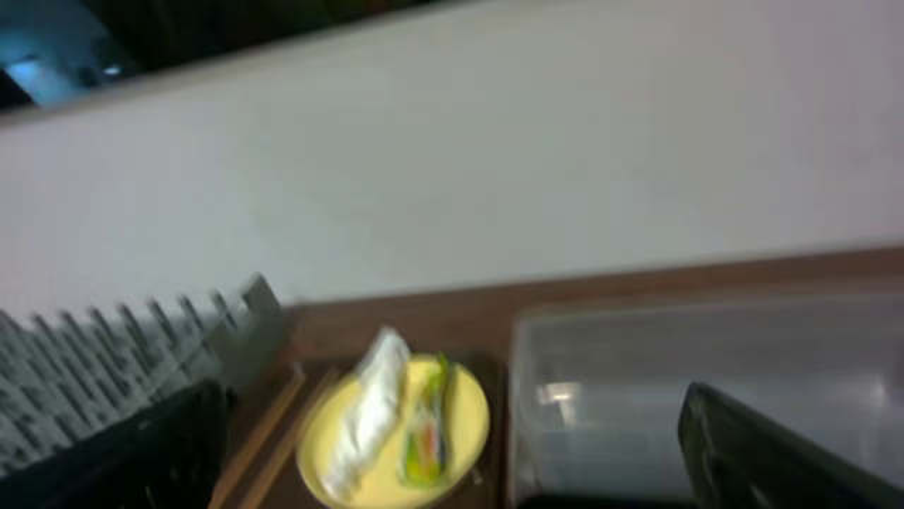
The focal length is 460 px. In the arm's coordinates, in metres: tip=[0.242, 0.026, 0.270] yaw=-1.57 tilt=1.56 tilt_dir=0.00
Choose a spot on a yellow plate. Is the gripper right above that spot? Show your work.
Yellow plate: at (469, 431)
Going straight down, the gripper lands: below the picture
Offset right in the picture ≈ -0.044 m
Offset up in the picture ≈ 0.242 m
Picture right, in the arm's axes = (cos(yaw), sin(yaw)) = (cos(-1.57), sin(-1.57)) = (0.001, -1.000)
Picture up, in the arm's axes = (-sin(yaw), cos(yaw)) = (1.000, 0.001)
Move = offset right × picture right + offset up × picture up = -0.044 × (0.001, -1.000) + 0.242 × (1.000, 0.001) = (0.242, 0.044) m
Goal = tip + move = (0.242, 0.026) + (0.242, 0.044) = (0.484, 0.070) m
Distance to move = √(0.242² + 0.044²) = 0.246 m
Lined up (within 0.02 m)? 0.246 ≥ 0.02, so no
